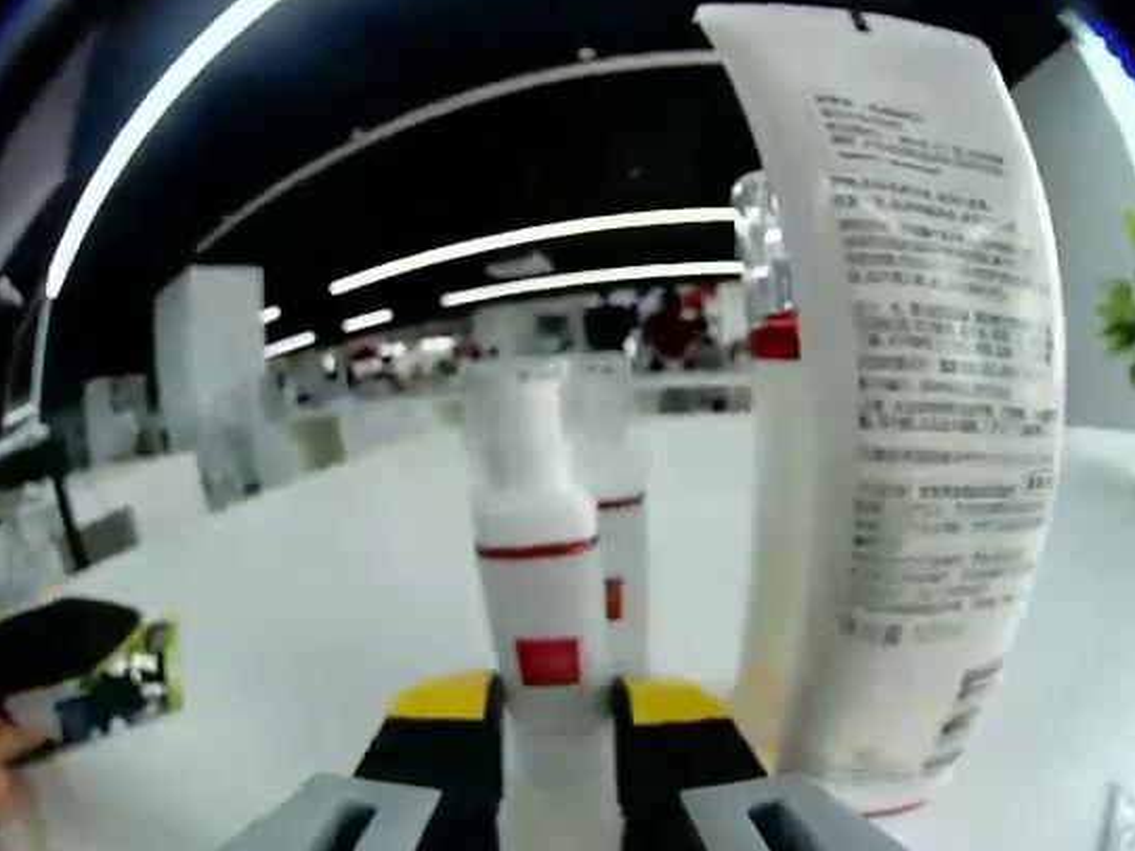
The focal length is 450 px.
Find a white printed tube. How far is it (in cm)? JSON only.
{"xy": [536, 520], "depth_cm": 9.4}
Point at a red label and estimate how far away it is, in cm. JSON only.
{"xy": [550, 661], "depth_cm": 9.9}
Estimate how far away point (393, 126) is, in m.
2.05
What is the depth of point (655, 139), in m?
2.58
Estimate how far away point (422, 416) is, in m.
2.62
